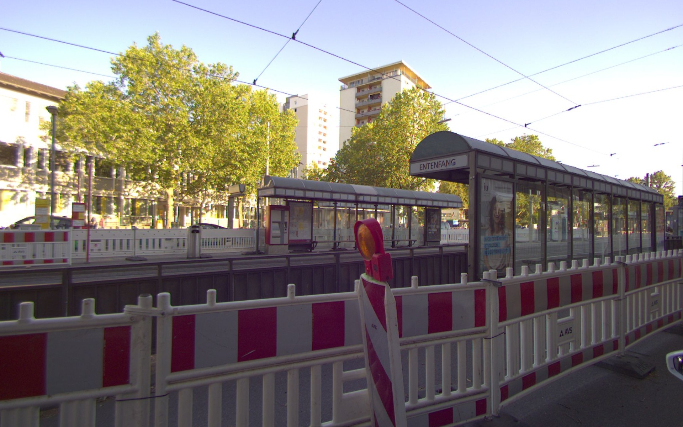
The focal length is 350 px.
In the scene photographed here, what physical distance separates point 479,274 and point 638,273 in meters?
2.54

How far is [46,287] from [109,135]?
2515 centimetres

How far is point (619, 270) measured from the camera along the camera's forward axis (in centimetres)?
365

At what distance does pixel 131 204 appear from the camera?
127ft

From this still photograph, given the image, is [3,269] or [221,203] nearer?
[3,269]

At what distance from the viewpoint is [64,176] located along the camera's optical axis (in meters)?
32.8

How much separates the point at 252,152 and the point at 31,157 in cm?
1887

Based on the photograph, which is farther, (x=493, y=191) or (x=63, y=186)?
(x=63, y=186)

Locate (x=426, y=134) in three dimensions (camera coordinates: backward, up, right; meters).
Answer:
(-7.23, 1.61, 1.70)

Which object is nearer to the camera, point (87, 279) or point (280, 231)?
point (87, 279)

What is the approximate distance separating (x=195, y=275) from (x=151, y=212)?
119 ft

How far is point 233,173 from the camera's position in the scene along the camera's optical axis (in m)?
32.4

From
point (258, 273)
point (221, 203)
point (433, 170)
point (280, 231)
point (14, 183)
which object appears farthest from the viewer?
point (221, 203)

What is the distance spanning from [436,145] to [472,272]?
2.48 m

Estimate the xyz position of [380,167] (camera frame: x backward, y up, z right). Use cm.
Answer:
(-4722, 625, 486)

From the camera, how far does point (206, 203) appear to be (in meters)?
46.9

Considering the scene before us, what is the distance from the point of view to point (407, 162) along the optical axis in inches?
299

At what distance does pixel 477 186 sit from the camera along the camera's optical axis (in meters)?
6.45

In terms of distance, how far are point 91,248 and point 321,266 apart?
755 cm

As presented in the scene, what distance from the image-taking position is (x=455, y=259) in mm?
6149

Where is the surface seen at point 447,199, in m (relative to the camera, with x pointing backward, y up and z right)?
(-19.77, 0.91, 5.84)

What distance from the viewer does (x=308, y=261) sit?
1270 centimetres

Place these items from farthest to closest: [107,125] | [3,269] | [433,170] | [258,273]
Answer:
1. [107,125]
2. [258,273]
3. [433,170]
4. [3,269]
